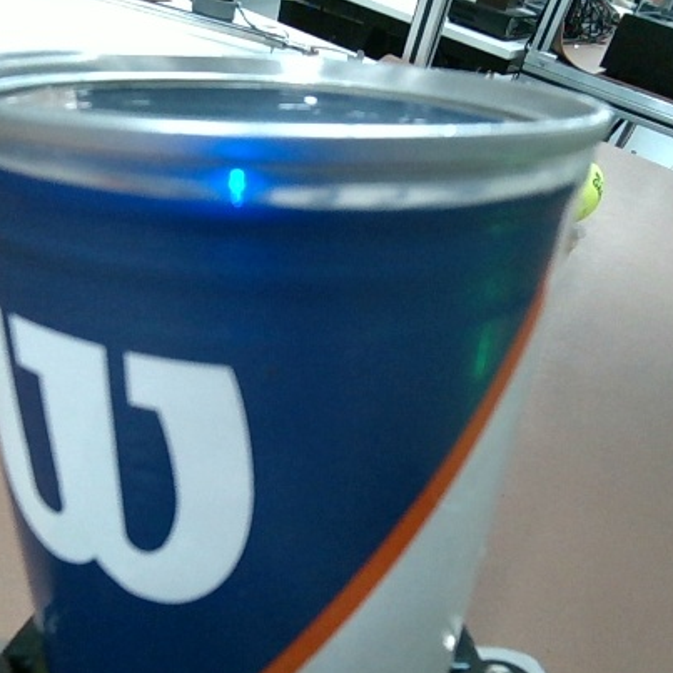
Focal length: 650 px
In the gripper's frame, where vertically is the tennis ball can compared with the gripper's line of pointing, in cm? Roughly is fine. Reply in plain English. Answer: Approximately 8 centimetres up.
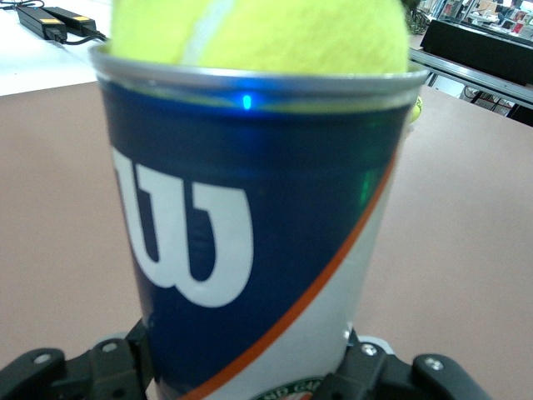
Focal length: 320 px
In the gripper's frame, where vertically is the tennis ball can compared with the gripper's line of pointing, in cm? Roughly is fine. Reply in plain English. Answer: Approximately 8 centimetres up.
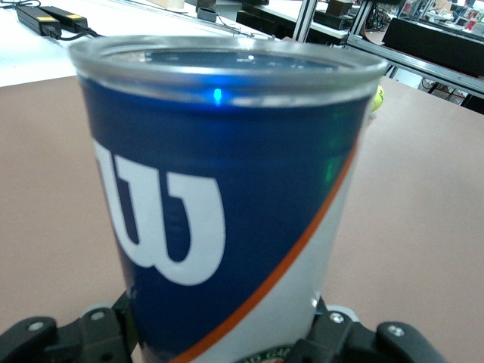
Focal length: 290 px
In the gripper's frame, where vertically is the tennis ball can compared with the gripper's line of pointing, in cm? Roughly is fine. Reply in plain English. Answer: Approximately 8 centimetres up.
